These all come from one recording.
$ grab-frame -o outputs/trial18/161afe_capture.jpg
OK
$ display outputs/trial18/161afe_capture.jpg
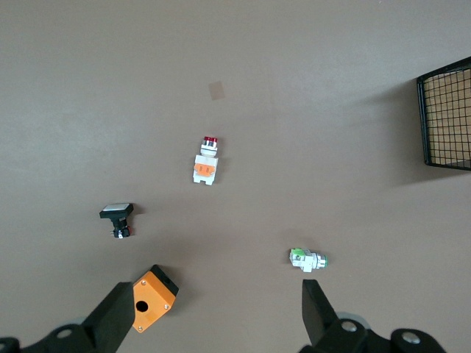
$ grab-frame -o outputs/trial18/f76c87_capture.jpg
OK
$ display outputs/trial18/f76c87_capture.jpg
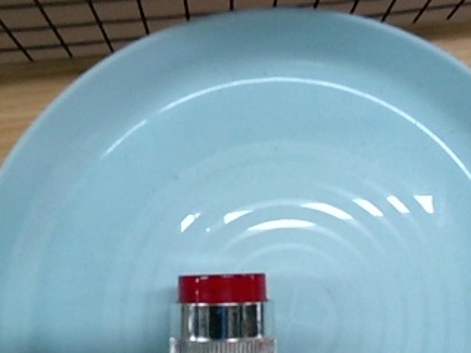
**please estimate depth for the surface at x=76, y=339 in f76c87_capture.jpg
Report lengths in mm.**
Approx. 161 mm

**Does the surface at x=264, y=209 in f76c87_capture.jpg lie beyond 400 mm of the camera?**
No

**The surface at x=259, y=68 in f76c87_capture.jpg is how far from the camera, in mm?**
Approx. 177 mm

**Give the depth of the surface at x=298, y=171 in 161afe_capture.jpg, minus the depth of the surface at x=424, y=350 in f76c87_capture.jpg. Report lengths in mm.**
341 mm

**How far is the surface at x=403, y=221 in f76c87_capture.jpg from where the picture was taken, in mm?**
Approx. 179 mm

